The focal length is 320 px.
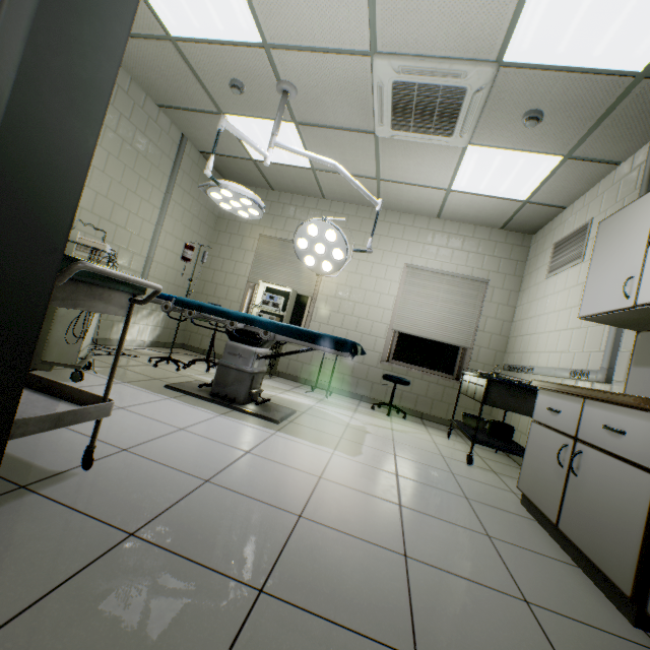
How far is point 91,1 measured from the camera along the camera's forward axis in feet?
2.85

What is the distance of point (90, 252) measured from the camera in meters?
2.51

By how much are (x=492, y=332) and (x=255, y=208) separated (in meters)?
4.06

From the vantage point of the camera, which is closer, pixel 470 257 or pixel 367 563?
pixel 367 563

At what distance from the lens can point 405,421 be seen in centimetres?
462

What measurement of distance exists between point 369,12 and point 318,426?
3.46 meters

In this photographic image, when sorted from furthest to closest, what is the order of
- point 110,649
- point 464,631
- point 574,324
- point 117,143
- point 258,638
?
point 117,143 > point 574,324 > point 464,631 > point 258,638 > point 110,649

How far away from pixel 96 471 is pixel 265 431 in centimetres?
131

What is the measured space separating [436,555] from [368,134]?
13.2 feet

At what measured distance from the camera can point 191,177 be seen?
17.4 feet

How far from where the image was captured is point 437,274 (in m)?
5.39

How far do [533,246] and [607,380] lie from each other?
3.09 meters

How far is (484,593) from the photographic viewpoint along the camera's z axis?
1.33 meters

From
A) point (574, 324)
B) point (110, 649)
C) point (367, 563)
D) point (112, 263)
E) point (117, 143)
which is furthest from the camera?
point (117, 143)

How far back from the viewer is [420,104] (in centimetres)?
307

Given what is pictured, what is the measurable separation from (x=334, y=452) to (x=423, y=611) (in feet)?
4.73

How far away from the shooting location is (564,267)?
3.88 m

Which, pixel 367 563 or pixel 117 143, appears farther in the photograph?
pixel 117 143

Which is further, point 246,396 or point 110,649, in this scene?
point 246,396

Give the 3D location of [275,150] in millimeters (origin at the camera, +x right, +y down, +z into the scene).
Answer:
(-709, -2508, 4680)

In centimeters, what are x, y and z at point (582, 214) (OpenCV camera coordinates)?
(300, -128, 379)

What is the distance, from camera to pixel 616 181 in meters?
3.26

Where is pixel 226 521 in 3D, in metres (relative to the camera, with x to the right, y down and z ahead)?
(-0.41, 0.82, 1.36)
